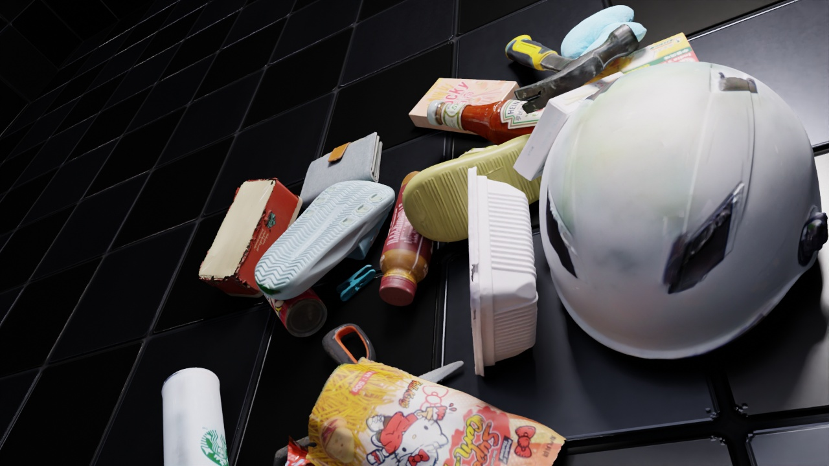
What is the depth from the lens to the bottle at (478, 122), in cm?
75.2
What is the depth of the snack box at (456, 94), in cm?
86.8
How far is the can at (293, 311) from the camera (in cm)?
76.1
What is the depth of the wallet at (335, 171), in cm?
91.1
